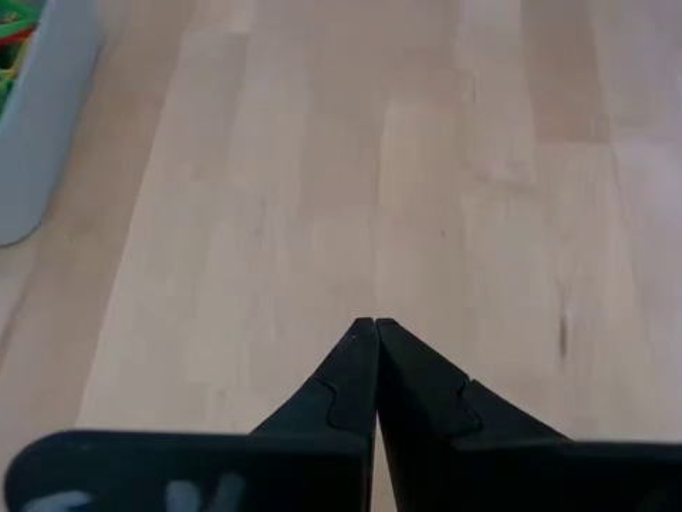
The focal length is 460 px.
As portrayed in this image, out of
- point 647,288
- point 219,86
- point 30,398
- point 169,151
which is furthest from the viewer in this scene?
point 219,86

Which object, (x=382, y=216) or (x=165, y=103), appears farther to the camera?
(x=165, y=103)

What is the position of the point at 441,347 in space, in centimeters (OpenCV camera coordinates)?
(5.0, 4.6, 23.4)

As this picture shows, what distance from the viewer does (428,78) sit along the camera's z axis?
30.4 centimetres

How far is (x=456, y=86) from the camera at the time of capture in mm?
302

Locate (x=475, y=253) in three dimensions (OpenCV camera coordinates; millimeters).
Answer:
(73, -1, 255)

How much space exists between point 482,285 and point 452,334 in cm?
3.3

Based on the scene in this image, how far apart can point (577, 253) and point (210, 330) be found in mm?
201

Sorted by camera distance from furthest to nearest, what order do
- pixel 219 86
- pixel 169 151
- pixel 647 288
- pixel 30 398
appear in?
pixel 219 86 → pixel 169 151 → pixel 647 288 → pixel 30 398

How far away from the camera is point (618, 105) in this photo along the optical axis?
0.980 ft

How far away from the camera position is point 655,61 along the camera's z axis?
1.034 ft

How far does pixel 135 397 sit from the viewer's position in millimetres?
219

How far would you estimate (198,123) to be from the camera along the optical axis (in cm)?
28.4

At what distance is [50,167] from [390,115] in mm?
204

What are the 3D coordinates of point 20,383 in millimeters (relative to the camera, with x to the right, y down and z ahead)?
(-160, 63, 219)

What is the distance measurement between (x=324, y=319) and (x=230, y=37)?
0.21 metres

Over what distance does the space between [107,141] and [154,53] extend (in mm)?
75

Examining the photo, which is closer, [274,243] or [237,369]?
[237,369]

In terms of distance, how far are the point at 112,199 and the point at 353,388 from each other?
24.0cm

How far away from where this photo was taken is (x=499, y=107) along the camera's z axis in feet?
0.97

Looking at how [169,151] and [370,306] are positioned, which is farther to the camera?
[169,151]

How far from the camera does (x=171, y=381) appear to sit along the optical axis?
0.729 feet

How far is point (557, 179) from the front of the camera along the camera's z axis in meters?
0.28
